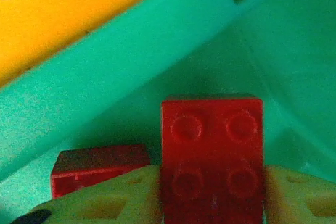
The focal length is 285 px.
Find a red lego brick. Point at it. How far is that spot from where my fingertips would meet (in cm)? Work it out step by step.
Where the fingertips would meet: at (213, 179), depth ≈ 9.3 cm
Red lego brick: at (212, 172), depth ≈ 8.4 cm
Forward = object depth − fingertip depth = 8.4 − 9.3 = -0.9 cm
Right of the fingertips ≈ -0.1 cm
Down from the fingertips ≈ -0.6 cm
Total distance = √(forward² + right² + down²) = √((-0.9)² + (-0.1)² + (-0.6)²) = 1.1 cm
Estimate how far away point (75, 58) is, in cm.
4.2
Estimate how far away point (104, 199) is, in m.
0.070
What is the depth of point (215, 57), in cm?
12.7
